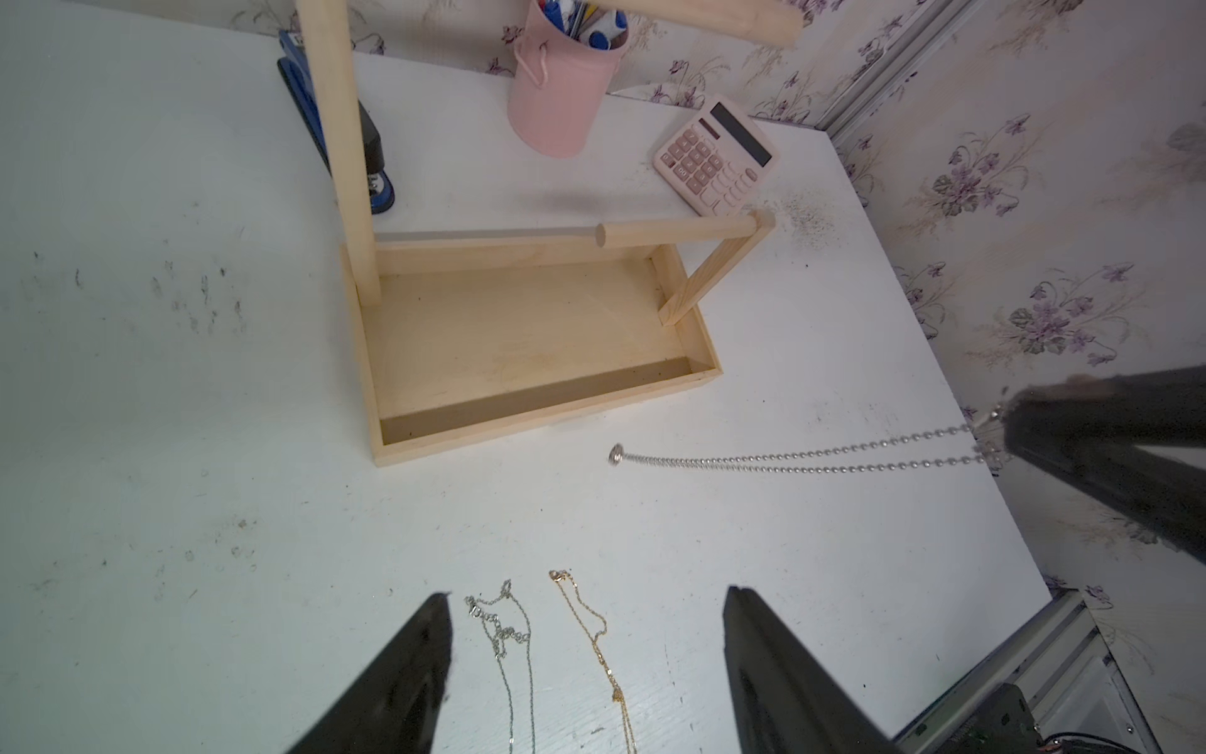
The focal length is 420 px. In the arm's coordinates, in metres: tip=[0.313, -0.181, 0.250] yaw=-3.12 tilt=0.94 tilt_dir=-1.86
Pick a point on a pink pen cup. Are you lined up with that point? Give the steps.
Pink pen cup: pixel (563, 71)
Spot straight below the gripper: (465, 583)
Gap right in the image ≈ 0.028 m
Gap up in the image ≈ 0.390 m
Image right, in the arm's axes = (cos(yaw), sin(yaw)) = (cos(-3.12), sin(-3.12)) = (-1.000, -0.022)
Image up, in the arm's axes = (-sin(yaw), cos(yaw)) = (0.022, -1.000)
Move = gap right × image right + gap up × image up = 0.028 × (-1.000, -0.022) + 0.390 × (0.022, -1.000) = (-0.019, -0.391) m
Target = tip + move = (0.313, -0.181) + (-0.019, -0.391) = (0.294, -0.572) m
Length of the move = √((-0.019)² + (-0.391)²) = 0.391 m
Lined up (within 0.02 m)? 0.391 ≥ 0.02, so no
